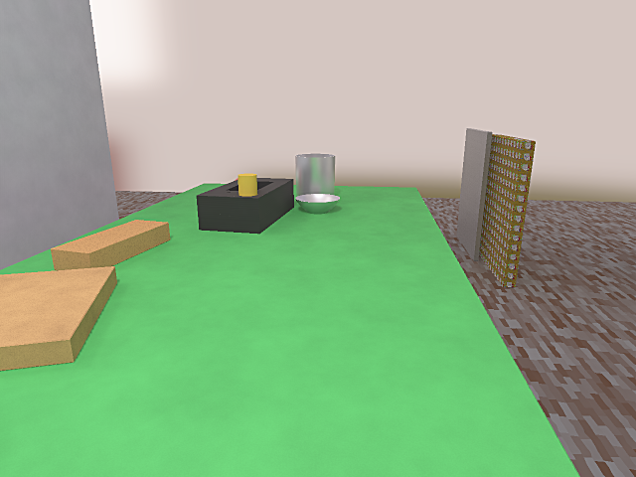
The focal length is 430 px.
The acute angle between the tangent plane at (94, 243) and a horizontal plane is 1 deg.
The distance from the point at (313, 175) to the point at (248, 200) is 0.243 metres.
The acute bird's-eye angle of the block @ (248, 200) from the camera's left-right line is 77 deg.
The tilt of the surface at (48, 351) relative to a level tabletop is 90 deg.
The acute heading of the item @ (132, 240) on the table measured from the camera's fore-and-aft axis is 17 deg.
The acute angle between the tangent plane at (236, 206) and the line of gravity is 0 deg.
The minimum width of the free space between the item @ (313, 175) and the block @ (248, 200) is 0.037 metres.
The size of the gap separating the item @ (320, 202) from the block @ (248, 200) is 0.012 metres.
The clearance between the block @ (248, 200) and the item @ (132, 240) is 0.066 metres.
